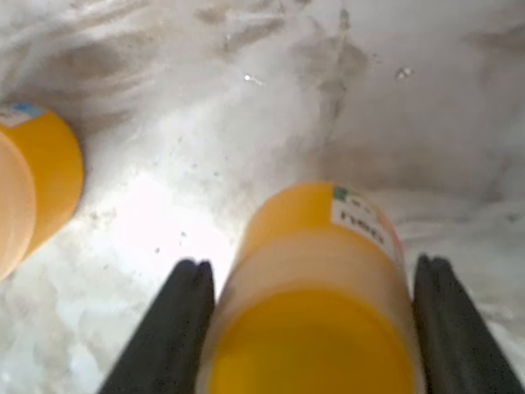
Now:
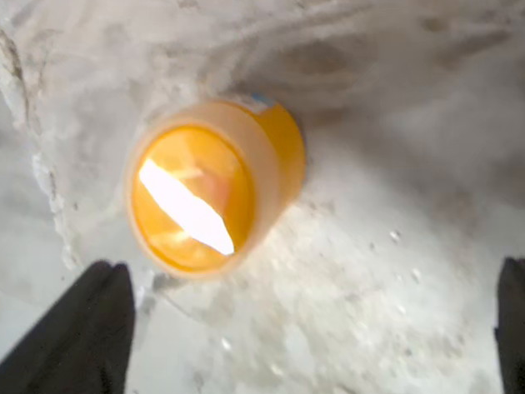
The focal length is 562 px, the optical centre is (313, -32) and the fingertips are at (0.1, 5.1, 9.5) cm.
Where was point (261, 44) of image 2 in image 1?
[33, 50]
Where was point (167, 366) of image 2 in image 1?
out of view
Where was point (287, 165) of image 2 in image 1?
[49, 177]
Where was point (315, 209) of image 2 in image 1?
[97, 220]
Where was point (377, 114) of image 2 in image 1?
[159, 114]
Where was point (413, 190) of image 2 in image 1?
[198, 187]
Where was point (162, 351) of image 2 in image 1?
out of view
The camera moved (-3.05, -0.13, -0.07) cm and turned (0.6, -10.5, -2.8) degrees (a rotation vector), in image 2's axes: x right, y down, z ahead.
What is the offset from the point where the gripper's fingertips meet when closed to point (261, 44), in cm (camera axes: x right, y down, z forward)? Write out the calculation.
In image 1: (33, 50)
Lens distortion: small
Corrected for the turn = (33, 50) rotated by (-0.6, 10.5, 2.8) degrees = (148, 40)
Parallax in x = 148 − 261 = -113 px
Pixels from centre = 148 − 313 = -165 px
Depth = (focal length × move right − pixels from centre × move ahead) ÷ parallax = (562 × (-3.05) − (-165) × (-0.07)) ÷ (-113) = (-1714.1 − 11.55) ÷ (-113) = -1725.65 ÷ (-113) = 15.3 cm
Right of the camera ≈ -1.4 cm
Down from the camera ≈ 1.9 cm
Offset = (right, down, depth) − fingertips = (-1.4, 1.9, 15.3) − (0.1, 5.1, 9.5) = (-1.5, -3.2, 5.8) cm
Is that point where the fingertips would close? no
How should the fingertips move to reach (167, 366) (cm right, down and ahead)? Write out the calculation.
In image 1: out of view, so can't triangulate
Depth by eye ≈ 15.6 cm
Right of the camera ≈ -4.1 cm
Down from the camera ≈ 10.3 cm
Offset = (right, down, depth) − fingertips = (-4.1, 10.3, 15.6) − (0.1, 5.1, 9.5) = (-4.2, 5.2, 6.1) cm
Is that point where the fingertips would close? no
